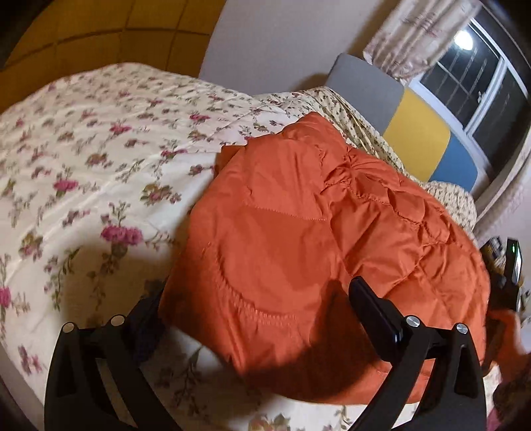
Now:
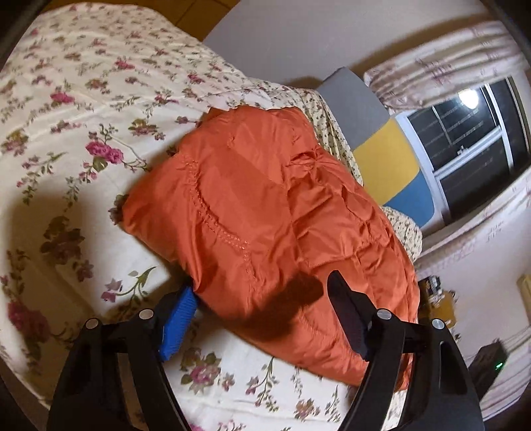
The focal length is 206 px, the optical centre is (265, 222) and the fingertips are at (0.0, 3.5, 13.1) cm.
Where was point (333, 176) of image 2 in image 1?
[375, 181]
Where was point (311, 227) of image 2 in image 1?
[364, 258]
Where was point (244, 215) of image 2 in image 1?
[283, 281]
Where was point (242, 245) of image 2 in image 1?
[287, 321]
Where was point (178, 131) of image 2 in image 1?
[194, 185]
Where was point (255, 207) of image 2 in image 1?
[295, 264]
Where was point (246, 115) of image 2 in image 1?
[258, 154]
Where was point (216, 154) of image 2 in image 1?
[234, 222]
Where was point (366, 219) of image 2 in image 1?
[422, 219]
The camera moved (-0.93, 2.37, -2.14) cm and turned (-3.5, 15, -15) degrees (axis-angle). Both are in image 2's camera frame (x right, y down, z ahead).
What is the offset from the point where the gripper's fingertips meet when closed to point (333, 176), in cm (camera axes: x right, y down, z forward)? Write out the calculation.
Match in image 1: (375, 181)
Lens distortion: too large to triangulate
Depth ≈ 21.0 cm
Right of the camera ≈ 7.3 cm
Down from the camera ≈ -4.9 cm
From the fingertips = (right, down, depth) − fingertips = (7.3, -4.9, 21.0) − (0.0, 3.5, 13.1) = (7.3, -8.4, 7.9) cm
Between the fingers? no
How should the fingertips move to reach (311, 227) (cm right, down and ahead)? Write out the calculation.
Match in image 1: (364, 258)
Lens distortion: too large to triangulate
Depth ≈ 15.3 cm
Right of the camera = (x − centre x) × depth / focal length = (311 − 265) × 15.3 / 206 = 3.4 cm
Down from the camera = (y − centre y) × depth / focal length = (227 − 222) × 15.3 / 206 = 0.4 cm
From the fingertips = (right, down, depth) − fingertips = (3.4, 0.4, 15.3) − (0.0, 3.5, 13.1) = (3.4, -3.1, 2.2) cm
Between the fingers? no
